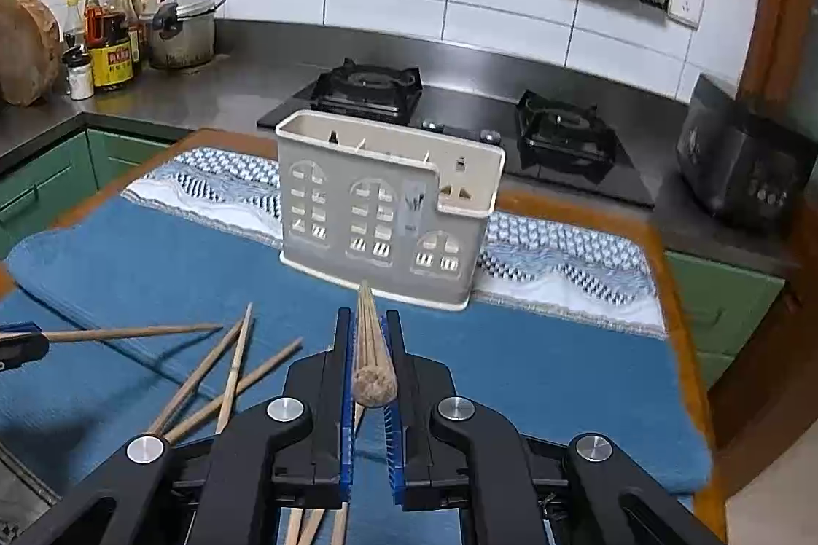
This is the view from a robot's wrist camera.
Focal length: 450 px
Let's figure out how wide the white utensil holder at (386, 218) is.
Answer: 18.9 cm, roughly.
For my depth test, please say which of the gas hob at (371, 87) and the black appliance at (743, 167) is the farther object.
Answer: Probably the gas hob.
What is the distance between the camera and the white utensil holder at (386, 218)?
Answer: 38.0 cm.
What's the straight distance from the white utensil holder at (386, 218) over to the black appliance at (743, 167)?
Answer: I'd say 70.1 cm.
